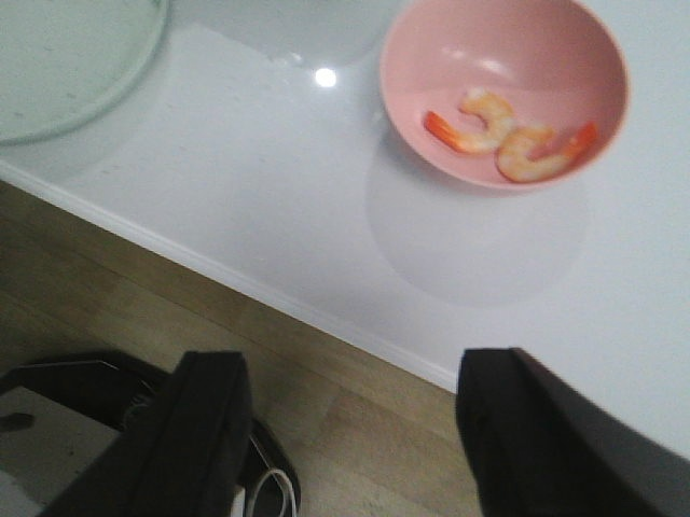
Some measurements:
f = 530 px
The camera is separated from pixel [193, 44] by 34.4 cm.
Pixel [193, 44] and pixel [481, 44] are 18.2 cm apart.
The camera depth at pixel [601, 366] is 30.1 cm.
The depth of pixel [569, 115] is 31.3 cm.
